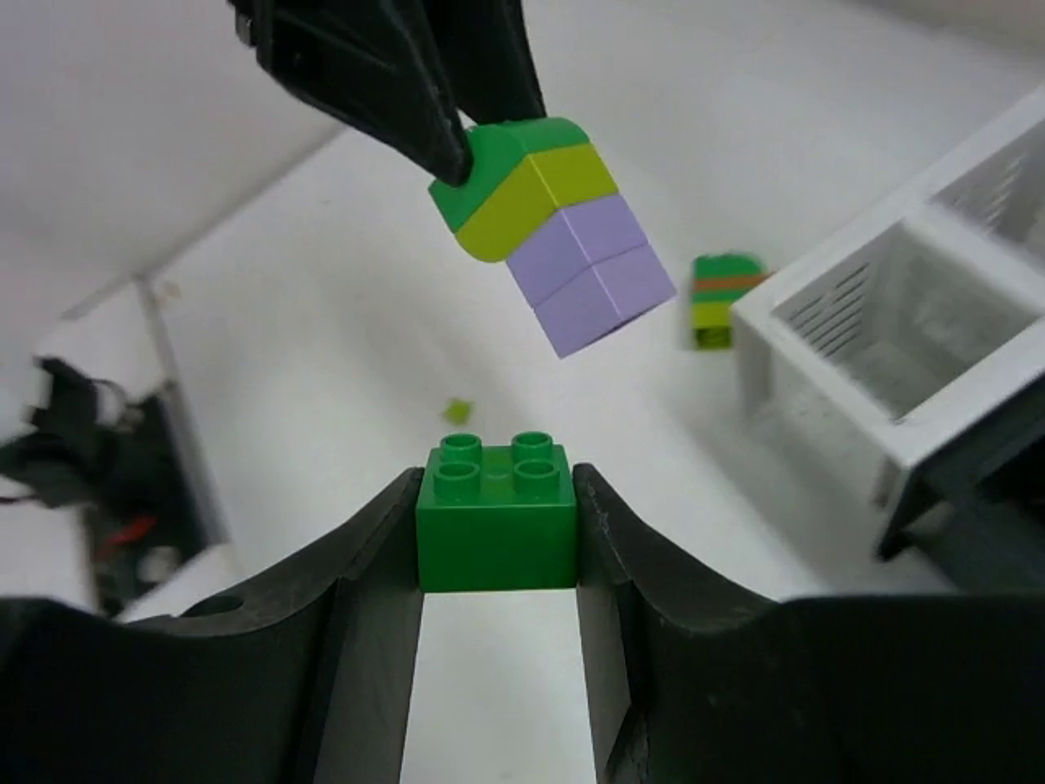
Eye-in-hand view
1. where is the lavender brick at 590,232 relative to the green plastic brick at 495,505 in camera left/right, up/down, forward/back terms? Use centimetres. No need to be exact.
3 centimetres to the right, 7 centimetres up, 7 centimetres forward
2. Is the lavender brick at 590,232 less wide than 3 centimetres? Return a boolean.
true
